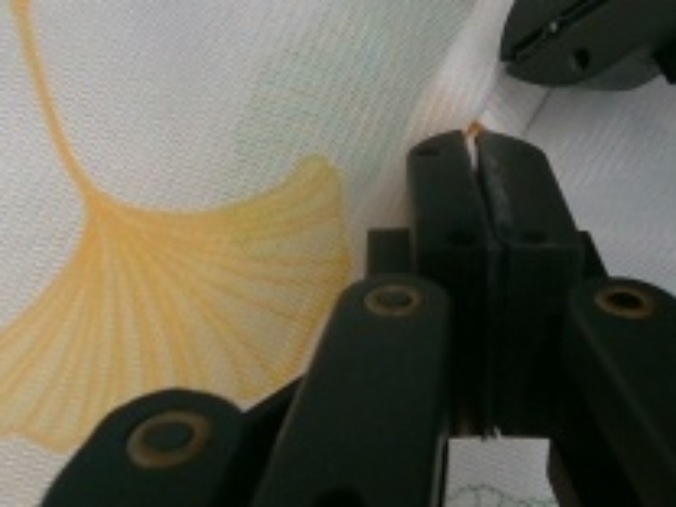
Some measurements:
deeper of the spot at pixel (417, 115) and the spot at pixel (537, 375):
spot at pixel (417, 115)
the spot at pixel (297, 316) distance from lens (cm):
10.5
distance from camera to the spot at pixel (375, 118) (cm):
10.9
the spot at pixel (24, 258) depth from viewpoint (cm):
10.0
